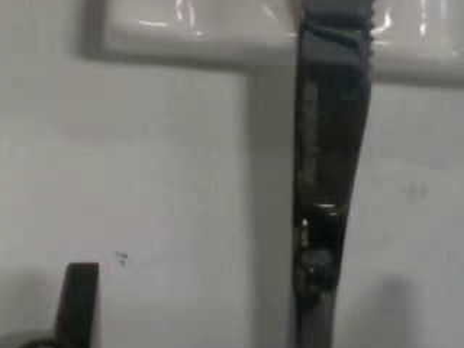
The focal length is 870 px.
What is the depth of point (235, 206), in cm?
21.2
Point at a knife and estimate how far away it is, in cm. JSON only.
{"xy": [325, 161], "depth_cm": 20.6}
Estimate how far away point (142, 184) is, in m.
0.210
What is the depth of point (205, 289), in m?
0.210
